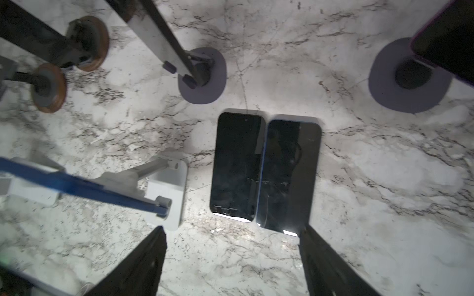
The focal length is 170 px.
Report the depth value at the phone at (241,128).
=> 23.8 cm
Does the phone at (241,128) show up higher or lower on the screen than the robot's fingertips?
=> higher
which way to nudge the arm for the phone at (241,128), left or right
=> right
